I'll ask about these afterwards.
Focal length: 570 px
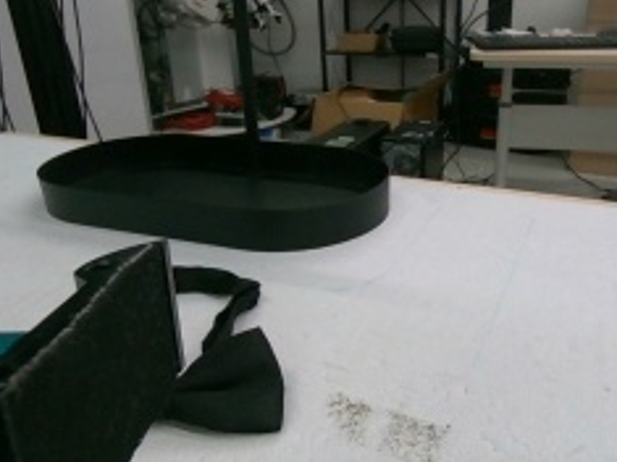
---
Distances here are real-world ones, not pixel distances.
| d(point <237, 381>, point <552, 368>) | 5.5in |
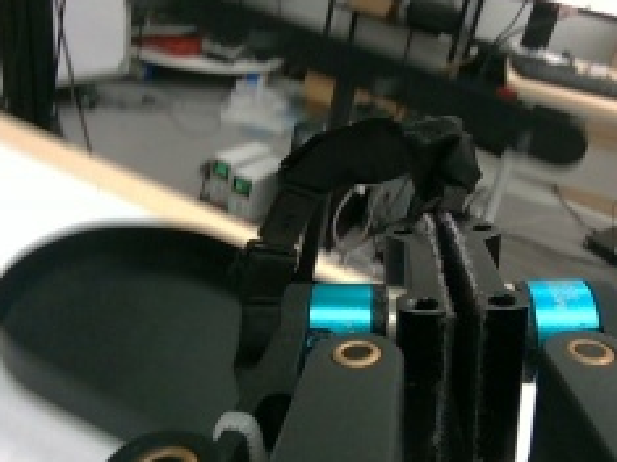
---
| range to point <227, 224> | 20.5in |
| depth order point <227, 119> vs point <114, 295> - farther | Point <227, 119> |
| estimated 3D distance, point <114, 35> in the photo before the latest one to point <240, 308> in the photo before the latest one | 93.4in |
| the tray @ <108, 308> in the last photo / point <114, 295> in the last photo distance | 0.5in |
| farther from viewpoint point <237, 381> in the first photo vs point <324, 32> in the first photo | Point <324, 32> in the first photo |
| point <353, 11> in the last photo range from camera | 123.0in |
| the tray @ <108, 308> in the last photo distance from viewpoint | 14.8in |
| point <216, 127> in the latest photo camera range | 97.5in |
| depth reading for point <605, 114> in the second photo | 47.6in |
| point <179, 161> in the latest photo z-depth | 83.9in |
